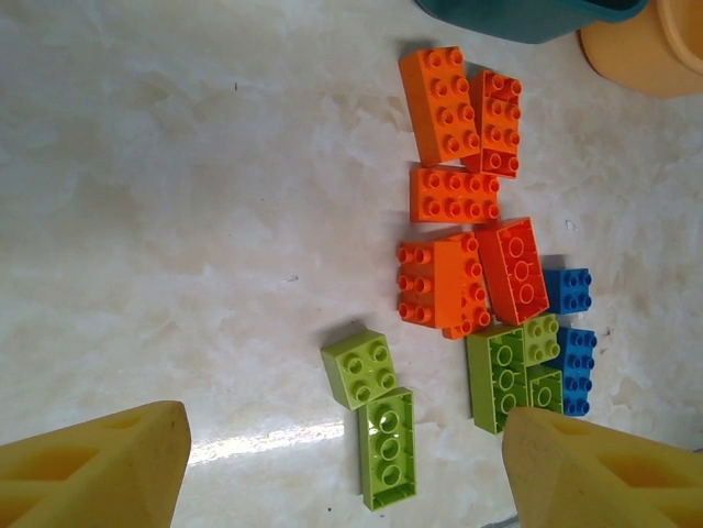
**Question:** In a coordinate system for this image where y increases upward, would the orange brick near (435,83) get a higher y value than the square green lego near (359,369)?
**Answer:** yes

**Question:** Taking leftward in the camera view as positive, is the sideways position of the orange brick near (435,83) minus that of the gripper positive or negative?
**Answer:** negative

